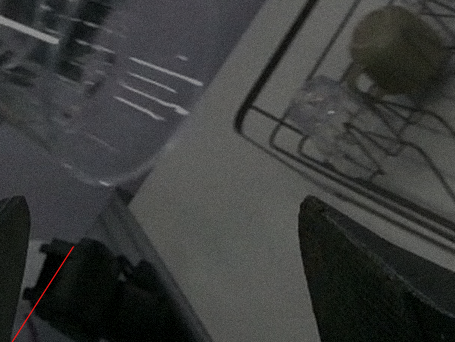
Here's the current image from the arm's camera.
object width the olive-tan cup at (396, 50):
77 mm
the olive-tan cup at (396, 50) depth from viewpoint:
469 mm
